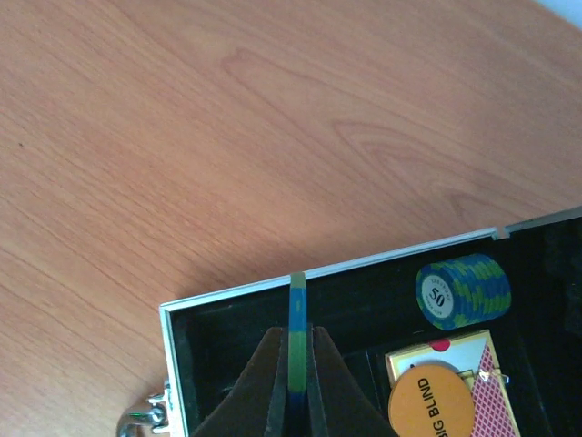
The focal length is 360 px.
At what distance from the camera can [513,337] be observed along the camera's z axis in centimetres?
20.5

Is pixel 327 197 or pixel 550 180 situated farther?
pixel 550 180

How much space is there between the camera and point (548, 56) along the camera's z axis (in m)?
0.29

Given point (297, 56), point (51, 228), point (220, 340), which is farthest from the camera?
point (297, 56)

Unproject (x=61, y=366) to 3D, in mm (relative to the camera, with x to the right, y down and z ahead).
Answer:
(-136, 87, 208)

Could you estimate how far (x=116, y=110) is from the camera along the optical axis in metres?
0.24

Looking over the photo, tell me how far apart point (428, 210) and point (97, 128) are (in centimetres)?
23.4

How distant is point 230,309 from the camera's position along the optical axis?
0.660 ft

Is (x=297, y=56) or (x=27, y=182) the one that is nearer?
(x=27, y=182)

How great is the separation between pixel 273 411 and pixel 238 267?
0.18 m

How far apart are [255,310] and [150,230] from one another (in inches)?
3.41

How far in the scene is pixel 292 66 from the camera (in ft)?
0.86

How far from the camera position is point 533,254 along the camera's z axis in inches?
8.02

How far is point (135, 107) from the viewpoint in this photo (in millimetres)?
243

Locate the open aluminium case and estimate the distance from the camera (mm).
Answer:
[238, 290], 196 mm

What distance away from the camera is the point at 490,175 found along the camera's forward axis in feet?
0.86

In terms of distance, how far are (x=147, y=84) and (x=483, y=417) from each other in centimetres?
29.8

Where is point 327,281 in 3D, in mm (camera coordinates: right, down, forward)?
(22, 38, 213)
